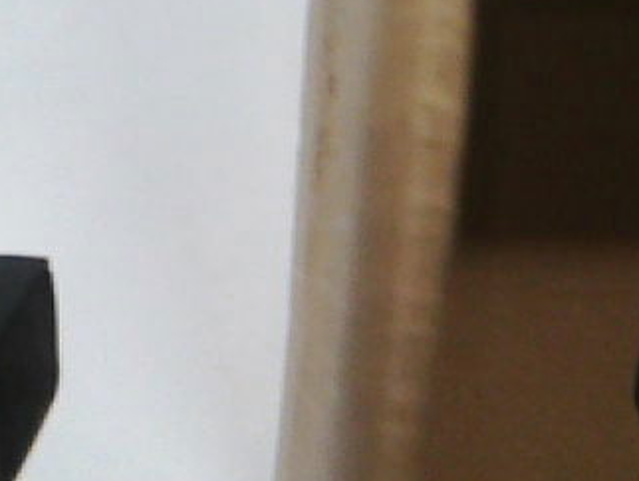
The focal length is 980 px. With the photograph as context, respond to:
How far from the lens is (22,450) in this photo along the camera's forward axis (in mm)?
116

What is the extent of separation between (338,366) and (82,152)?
0.644 feet

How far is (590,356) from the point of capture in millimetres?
342

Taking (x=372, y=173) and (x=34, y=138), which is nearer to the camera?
(x=372, y=173)

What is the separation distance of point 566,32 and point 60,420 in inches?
8.60

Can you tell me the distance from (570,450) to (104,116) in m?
0.194

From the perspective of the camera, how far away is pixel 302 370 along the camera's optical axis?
244 mm

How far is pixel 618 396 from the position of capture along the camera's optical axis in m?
0.340

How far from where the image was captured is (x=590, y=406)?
34.0cm

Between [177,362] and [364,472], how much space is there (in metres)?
0.259

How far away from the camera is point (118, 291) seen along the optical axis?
0.336 metres

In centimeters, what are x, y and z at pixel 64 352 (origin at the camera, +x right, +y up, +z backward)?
(-8.4, -3.6, -33.3)

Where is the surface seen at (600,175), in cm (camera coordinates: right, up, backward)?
(10.0, 2.3, -34.8)

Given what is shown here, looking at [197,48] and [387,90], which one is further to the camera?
[197,48]

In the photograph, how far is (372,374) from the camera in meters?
0.084

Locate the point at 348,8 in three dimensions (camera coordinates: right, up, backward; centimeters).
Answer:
(0.5, 3.7, -15.2)

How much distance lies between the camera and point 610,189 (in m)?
0.347

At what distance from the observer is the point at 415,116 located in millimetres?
77

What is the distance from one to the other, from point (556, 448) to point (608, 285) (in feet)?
0.189

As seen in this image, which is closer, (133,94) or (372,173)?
(372,173)

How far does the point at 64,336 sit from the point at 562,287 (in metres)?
0.169
